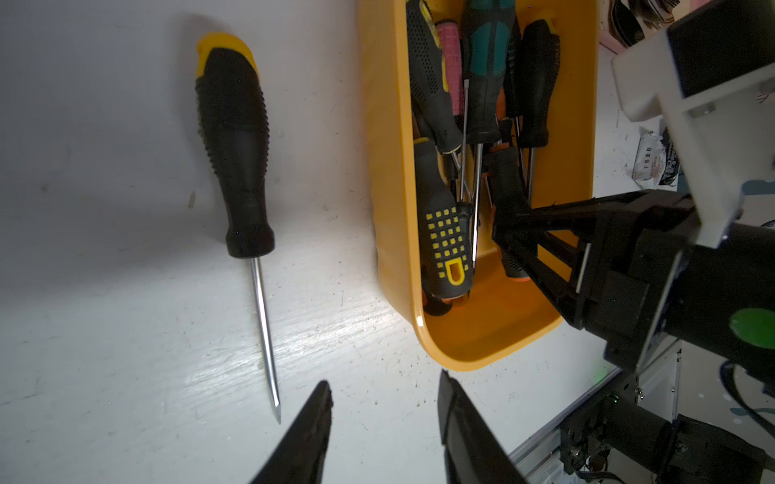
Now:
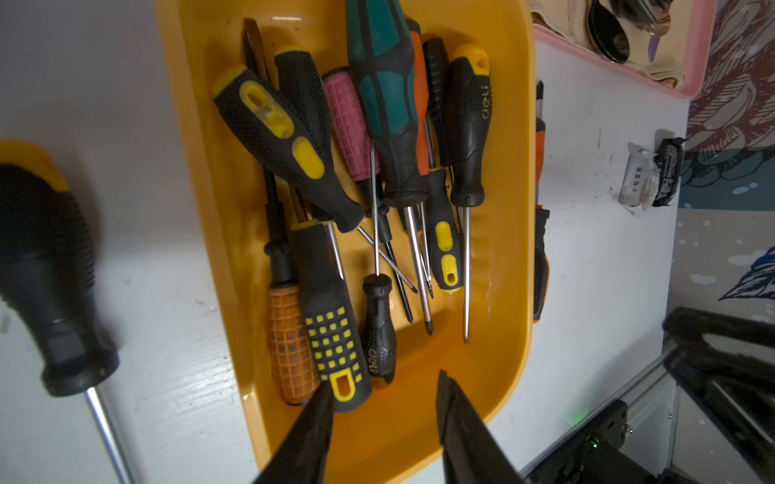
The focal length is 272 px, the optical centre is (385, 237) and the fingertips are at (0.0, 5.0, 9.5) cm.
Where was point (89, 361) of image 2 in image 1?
[264, 231]
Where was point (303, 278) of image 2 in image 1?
[422, 181]
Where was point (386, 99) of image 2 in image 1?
[496, 44]
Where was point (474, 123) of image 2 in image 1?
[545, 75]
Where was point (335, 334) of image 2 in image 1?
[450, 228]
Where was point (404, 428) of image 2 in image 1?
[494, 320]
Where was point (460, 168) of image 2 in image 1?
[530, 113]
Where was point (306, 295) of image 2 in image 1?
[427, 194]
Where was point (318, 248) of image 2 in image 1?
[432, 159]
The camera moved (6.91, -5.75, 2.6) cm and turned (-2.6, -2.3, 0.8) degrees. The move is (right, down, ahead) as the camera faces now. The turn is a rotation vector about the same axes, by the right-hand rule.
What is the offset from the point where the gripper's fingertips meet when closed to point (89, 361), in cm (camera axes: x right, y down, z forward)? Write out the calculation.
Match in image 1: (264, 231)
Lens distortion: small
Without the rotation = (264, 231) rotated by (2.6, 2.3, -0.8) degrees = (276, 220)
Shift in x = 276 - 89 = 187 px
Pixels from centre = 276 - 385 = -109 px
Depth = (focal length * move right - pixels from centre * move ahead) / shift = (272 * 6.91 - (-109) * 2.6) / 187 = (1879.52 - (-283.4)) / 187 = 2162.92 / 187 = 11.6 cm
Right of the camera: about -12.7 cm
Down from the camera: about 5.0 cm
Offset = (right, down, depth) - fingertips = (-12.7, 5.0, 11.6) - (0.0, 5.0, 9.5) = (-12.7, 0.0, 2.1) cm
Would closing now pinch that exact spot? no
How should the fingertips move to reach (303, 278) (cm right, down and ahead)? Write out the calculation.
Match in image 1: (422, 181)
Lens distortion: small
Without the rotation = (422, 181) rotated by (2.6, 2.3, -0.8) degrees = (433, 167)
Shift in x = 433 - 303 = 130 px
Pixels from centre = 433 - 385 = 48 px
Depth = (focal length * move right - pixels from centre * move ahead) / shift = (272 * 6.91 - 48 * 2.6) / 130 = (1879.52 - 124.8) / 130 = 1754.72 / 130 = 13.5 cm
Right of the camera = (x - centre x) * depth / focal length = (303 - 385) * 13.5 / 272 = -4.1 cm
Down from the camera = (y - centre y) * depth / focal length = (278 - 237) * 13.5 / 272 = 2.0 cm
Offset = (right, down, depth) - fingertips = (-4.1, 2.0, 13.5) - (0.0, 5.0, 9.5) = (-4.1, -3.0, 4.0) cm
Would closing now pinch that exact spot? no
